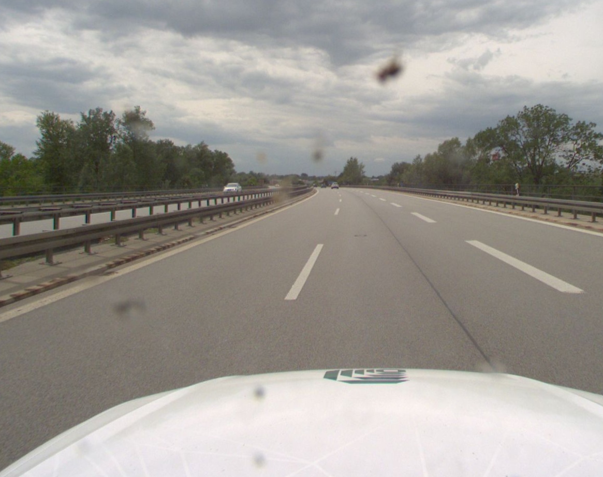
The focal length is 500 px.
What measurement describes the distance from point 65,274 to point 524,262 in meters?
7.74

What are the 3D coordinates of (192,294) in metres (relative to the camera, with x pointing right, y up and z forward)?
(-1.46, -0.73, 7.31)

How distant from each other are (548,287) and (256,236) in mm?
9476

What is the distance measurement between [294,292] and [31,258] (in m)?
5.63

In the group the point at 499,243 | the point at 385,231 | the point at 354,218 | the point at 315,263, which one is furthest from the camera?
the point at 354,218

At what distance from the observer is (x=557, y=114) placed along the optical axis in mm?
57839

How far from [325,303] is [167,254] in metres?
6.28

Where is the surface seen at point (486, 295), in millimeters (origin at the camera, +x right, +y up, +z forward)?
(2376, -718, 6291)

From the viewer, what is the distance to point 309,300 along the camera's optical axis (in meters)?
6.72

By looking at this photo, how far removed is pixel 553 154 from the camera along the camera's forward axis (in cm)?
5275

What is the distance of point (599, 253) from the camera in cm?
903

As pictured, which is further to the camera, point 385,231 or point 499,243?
point 385,231

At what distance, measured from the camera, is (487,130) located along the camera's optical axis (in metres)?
64.8

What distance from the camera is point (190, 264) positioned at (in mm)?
9998

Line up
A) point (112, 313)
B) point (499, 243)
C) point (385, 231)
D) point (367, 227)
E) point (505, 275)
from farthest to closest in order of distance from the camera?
point (367, 227)
point (385, 231)
point (499, 243)
point (505, 275)
point (112, 313)

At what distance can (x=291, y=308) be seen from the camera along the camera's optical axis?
20.4 ft

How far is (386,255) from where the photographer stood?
10.2m

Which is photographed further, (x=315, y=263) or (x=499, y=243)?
(x=499, y=243)

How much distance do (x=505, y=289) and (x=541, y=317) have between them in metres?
1.33

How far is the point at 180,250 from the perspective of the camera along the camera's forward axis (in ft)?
40.6

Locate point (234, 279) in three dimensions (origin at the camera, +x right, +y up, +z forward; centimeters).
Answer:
(-100, -62, 822)

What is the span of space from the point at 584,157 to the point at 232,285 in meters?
65.1

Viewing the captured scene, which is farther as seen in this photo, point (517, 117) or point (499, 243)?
point (517, 117)
